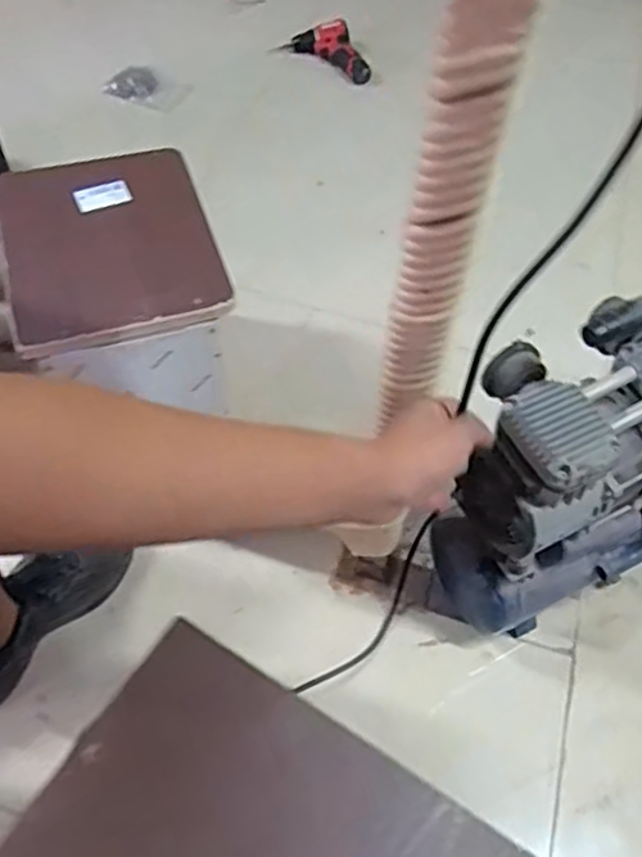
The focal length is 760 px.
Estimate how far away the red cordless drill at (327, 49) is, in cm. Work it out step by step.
Endpoints: (281, 44), (367, 83)
Real span ~ 21.1 cm
Apparent span = sqrt((367 - 281)**2 + (83 - 44)**2) = 94 px
Distance = focal length * real span / apparent span = 760 * 21.1 / 94 = 170.6 cm
